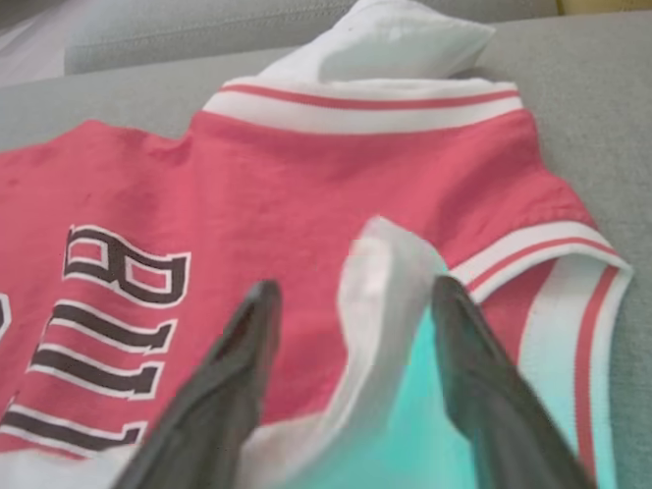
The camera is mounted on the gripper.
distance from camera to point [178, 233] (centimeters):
19.4
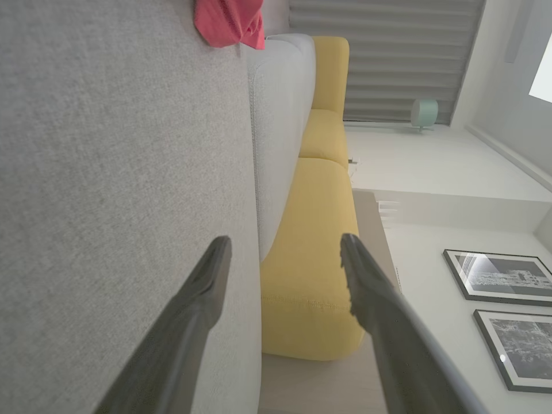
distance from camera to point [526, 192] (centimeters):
201.3
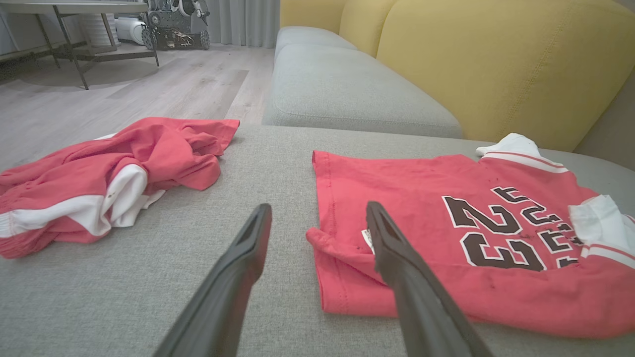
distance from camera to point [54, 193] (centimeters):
19.5
